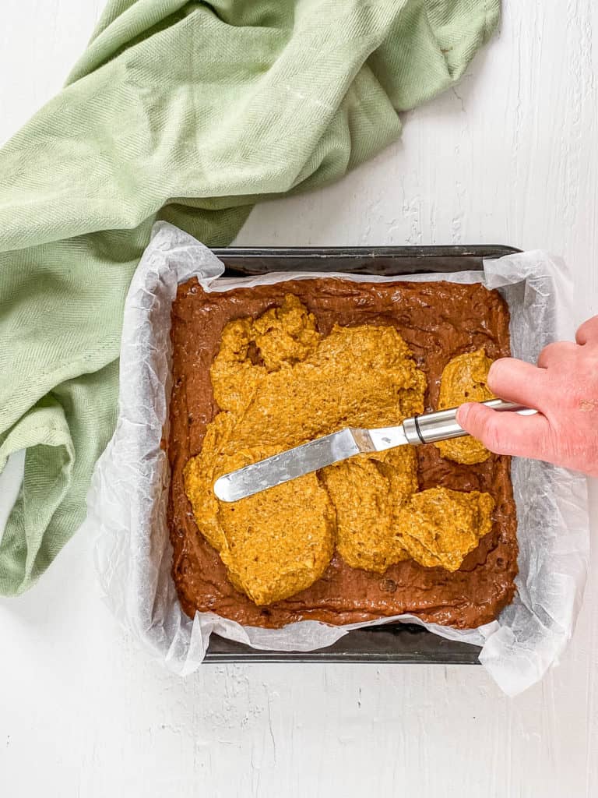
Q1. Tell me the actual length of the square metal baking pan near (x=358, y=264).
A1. 232 mm.

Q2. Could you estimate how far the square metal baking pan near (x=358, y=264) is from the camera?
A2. 591 mm.

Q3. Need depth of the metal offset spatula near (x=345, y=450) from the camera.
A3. 567 mm.

